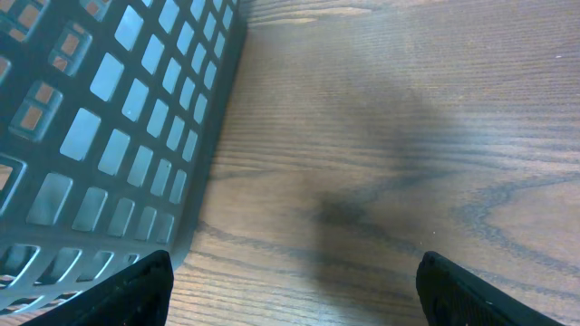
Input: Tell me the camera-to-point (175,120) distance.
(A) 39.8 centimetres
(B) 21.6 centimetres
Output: (B)
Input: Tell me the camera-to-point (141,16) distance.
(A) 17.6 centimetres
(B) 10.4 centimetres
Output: (A)
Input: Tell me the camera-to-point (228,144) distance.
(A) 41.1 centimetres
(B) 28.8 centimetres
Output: (B)
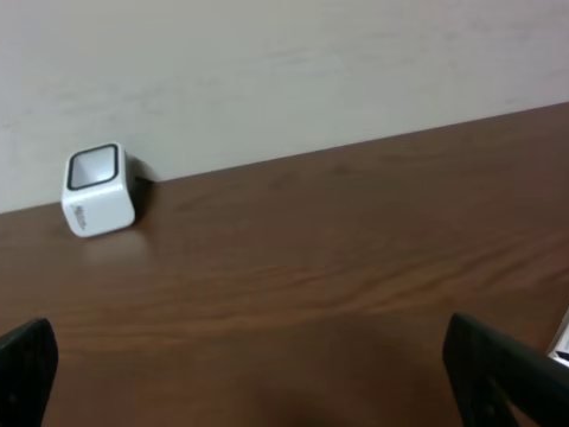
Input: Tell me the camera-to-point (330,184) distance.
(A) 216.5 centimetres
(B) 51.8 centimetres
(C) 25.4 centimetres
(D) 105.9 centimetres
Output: (B)
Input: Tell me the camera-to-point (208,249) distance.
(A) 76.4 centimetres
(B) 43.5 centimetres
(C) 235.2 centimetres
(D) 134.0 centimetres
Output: (B)
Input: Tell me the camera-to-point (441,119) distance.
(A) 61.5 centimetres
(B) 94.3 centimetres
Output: (A)
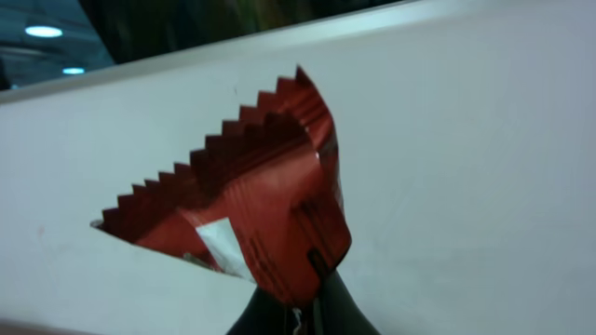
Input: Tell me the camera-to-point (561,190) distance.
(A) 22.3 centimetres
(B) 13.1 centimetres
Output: (A)
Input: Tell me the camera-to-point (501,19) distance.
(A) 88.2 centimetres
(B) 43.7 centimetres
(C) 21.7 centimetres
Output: (C)
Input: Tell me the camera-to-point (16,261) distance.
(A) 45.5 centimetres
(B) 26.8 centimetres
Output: (A)
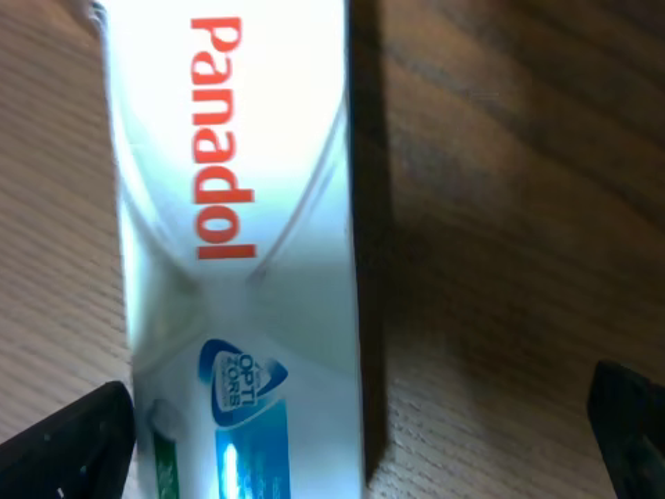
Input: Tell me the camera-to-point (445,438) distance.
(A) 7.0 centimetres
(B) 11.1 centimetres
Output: (B)
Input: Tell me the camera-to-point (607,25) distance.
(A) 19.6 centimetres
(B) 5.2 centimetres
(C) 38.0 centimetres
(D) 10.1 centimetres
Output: (D)
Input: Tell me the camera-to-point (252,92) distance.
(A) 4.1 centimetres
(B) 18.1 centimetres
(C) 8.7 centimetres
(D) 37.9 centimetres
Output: (C)
